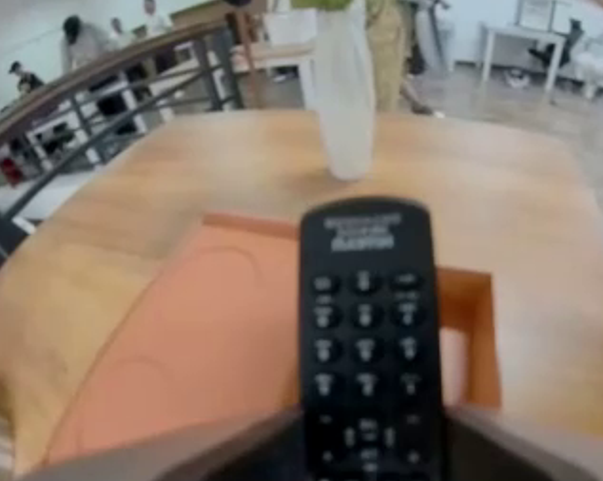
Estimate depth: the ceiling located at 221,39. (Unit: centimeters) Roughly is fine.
ceiling not found
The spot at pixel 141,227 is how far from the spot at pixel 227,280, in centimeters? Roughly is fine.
approx. 28 centimetres
